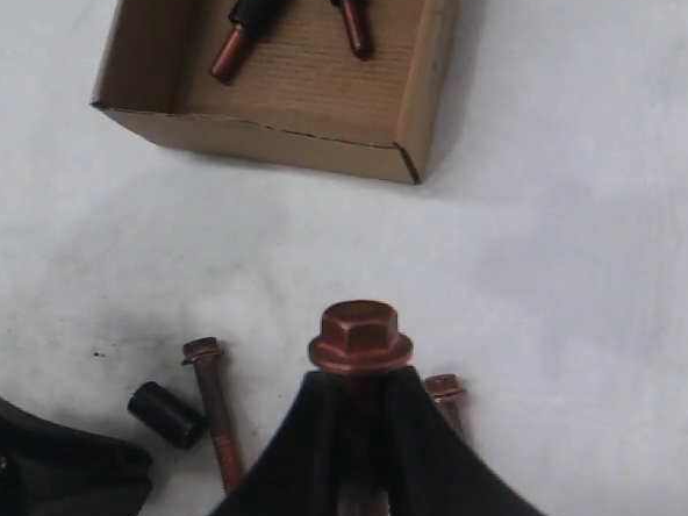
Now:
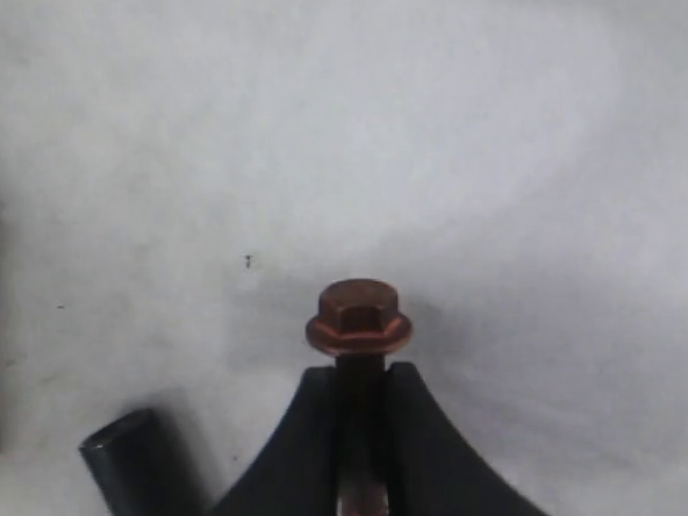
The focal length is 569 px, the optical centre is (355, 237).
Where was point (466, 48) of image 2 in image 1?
[441, 194]
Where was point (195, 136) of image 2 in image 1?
[294, 276]
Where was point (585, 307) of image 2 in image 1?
[553, 331]
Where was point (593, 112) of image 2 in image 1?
[523, 213]
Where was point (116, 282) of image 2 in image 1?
[258, 377]
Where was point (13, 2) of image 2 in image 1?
[182, 224]
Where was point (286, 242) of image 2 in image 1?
hidden
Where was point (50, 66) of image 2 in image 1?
[206, 254]
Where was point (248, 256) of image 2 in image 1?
hidden
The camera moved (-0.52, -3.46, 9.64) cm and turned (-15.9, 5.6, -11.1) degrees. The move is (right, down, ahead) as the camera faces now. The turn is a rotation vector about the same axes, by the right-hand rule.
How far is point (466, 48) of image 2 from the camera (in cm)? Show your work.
Same point in image 1: (441, 194)
Lens distortion: small
Without the rotation = (441, 194) rotated by (15.9, -5.6, 11.1) degrees = (411, 43)
Disparity in x = 411 - 466 = -55 px
Pixels from centre = 411 - 355 = 56 px
Depth = (focal length × move right - pixels from centre × move ahead) / disparity = (569 × (-0.52) - 56 × 9.64) / (-55) = (-295.88 - 539.84) / (-55) = -835.72 / (-55) = 15.2 cm
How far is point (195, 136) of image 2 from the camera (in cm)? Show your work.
Same point in image 1: (294, 276)
Lens distortion: small
Without the rotation = (294, 276) rotated by (15.9, -5.6, 11.1) degrees = (244, 98)
Disparity in x = 244 - 195 = 49 px
Pixels from centre = 244 - 355 = -111 px
Depth = (focal length × move right - pixels from centre × move ahead) / disparity = (569 × (-0.52) - (-111) × 9.64) / 49 = (-295.88 - (-1070.04)) / 49 = 774.16 / 49 = 15.8 cm
